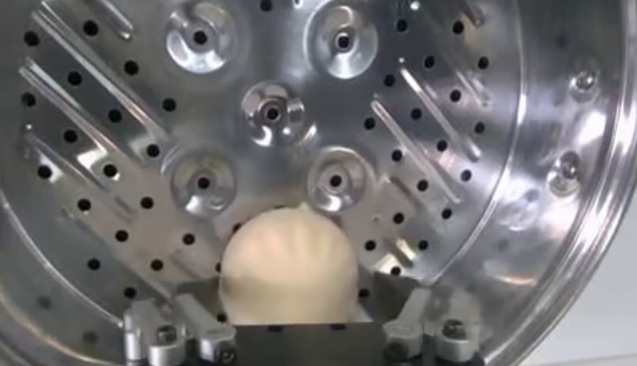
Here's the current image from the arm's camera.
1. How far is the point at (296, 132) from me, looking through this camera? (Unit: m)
0.235 m or so.
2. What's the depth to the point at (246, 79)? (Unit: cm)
Around 22.3 cm.
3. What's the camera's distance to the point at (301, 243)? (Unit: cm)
Maybe 23.7 cm.
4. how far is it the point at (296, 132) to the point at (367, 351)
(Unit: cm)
They're about 12.2 cm apart.
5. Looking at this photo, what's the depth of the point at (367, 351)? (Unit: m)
Roughly 0.153 m from the viewpoint.
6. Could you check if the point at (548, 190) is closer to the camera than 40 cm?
yes
